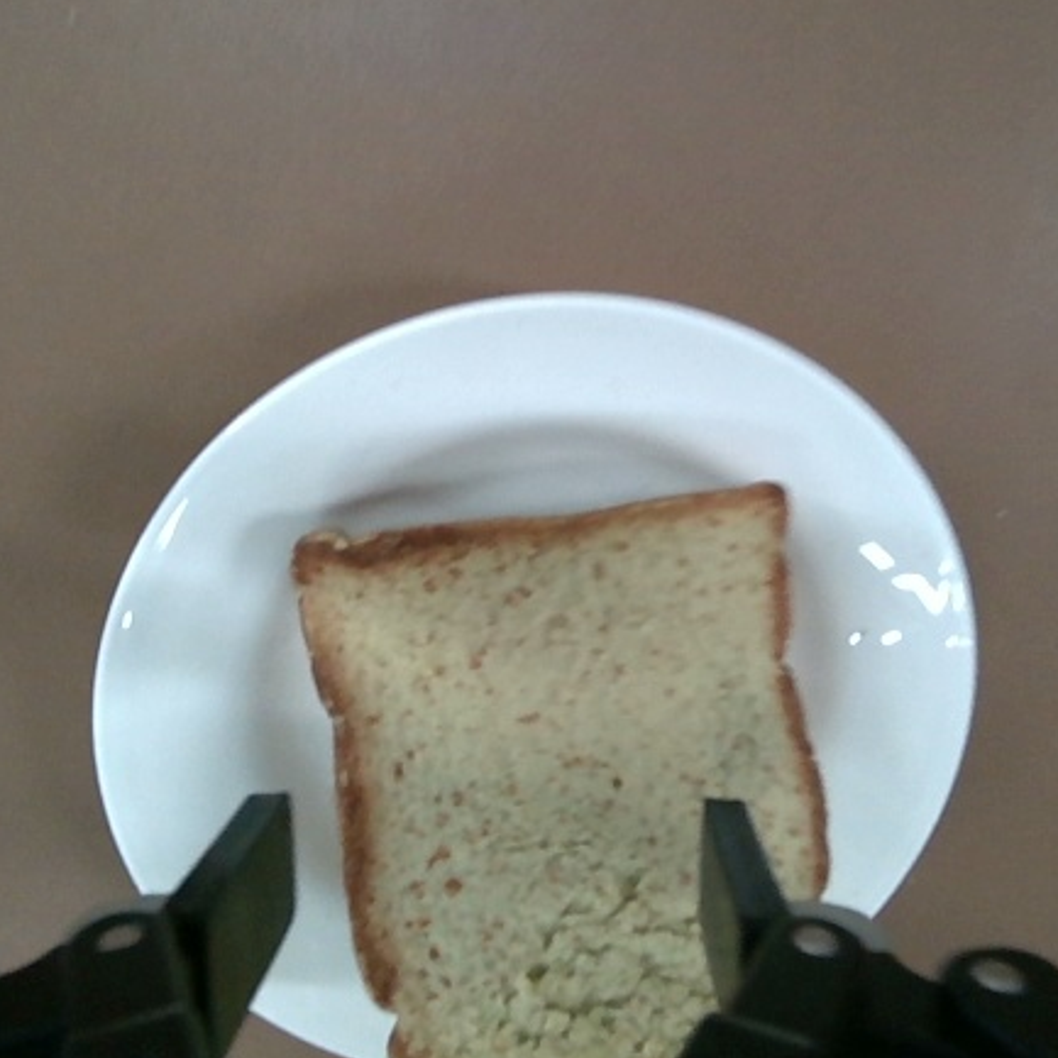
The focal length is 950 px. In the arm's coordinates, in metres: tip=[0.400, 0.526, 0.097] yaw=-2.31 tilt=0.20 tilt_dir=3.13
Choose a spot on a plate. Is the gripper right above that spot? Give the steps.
Plate: pixel (529, 401)
Where the gripper would land: (490, 750)
Error right in the image ~ 0.014 m
Error up in the image ~ 0.064 m
Image right, in the arm's axes = (cos(yaw), sin(yaw)) = (cos(-2.31), sin(-2.31)) = (-0.674, -0.739)
Image up, in the arm's axes = (-sin(yaw), cos(yaw)) = (0.739, -0.674)
Move = error right * image right + error up * image up = 0.014 * (-0.674, -0.739) + 0.064 * (0.739, -0.674) = (0.038, -0.053) m
New position = tip + move = (0.400, 0.526) + (0.038, -0.053) = (0.438, 0.473) m
Distance to move = sqrt(0.038**2 + (-0.053)**2) = 0.065 m
Lined up (within 0.02 m)? 0.065 >= 0.02, so no
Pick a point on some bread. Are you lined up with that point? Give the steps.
Bread: pixel (541, 687)
Where the gripper would land: (490, 750)
Error right in the image ~ 0.011 m
Error up in the image ~ 0.010 m
Image right, in the arm's axes = (cos(yaw), sin(yaw)) = (cos(-2.31), sin(-2.31)) = (-0.674, -0.739)
Image up, in the arm's axes = (-sin(yaw), cos(yaw)) = (0.739, -0.674)
Move = error right * image right + error up * image up = 0.011 * (-0.674, -0.739) + 0.010 * (0.739, -0.674) = (0.000, -0.015) m
New position = tip + move = (0.400, 0.526) + (0.000, -0.015) = (0.400, 0.511) m
Distance to move = sqrt(0.000**2 + (-0.015)**2) = 0.015 m
Lined up (within 0.02 m)? 0.015 < 0.02, so yes
